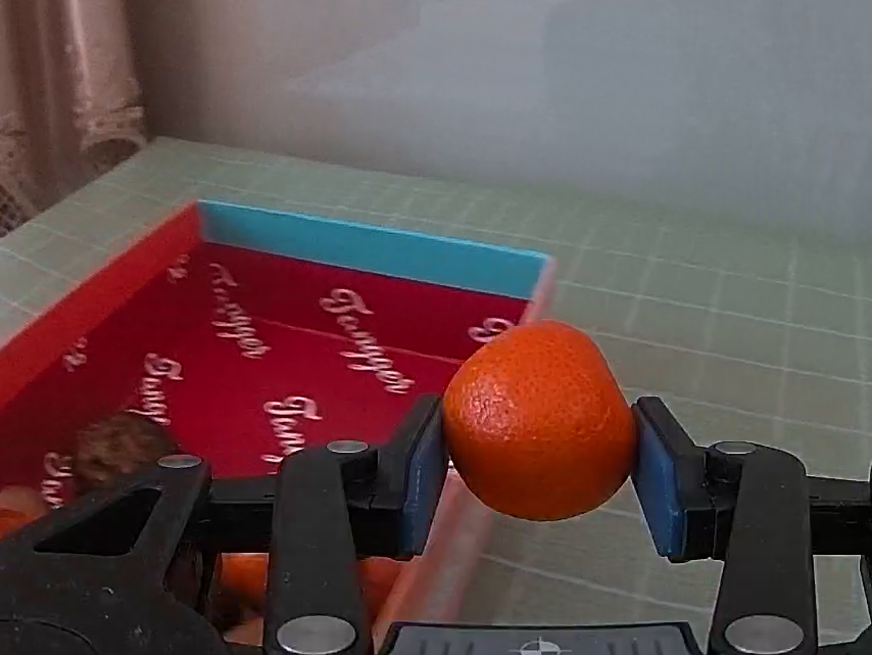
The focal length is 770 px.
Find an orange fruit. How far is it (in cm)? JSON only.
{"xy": [538, 417], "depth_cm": 12.3}
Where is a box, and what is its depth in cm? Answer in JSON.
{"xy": [260, 334], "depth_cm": 33.1}
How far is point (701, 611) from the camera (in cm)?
21.4
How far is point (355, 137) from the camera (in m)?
0.550
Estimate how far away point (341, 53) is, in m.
0.527
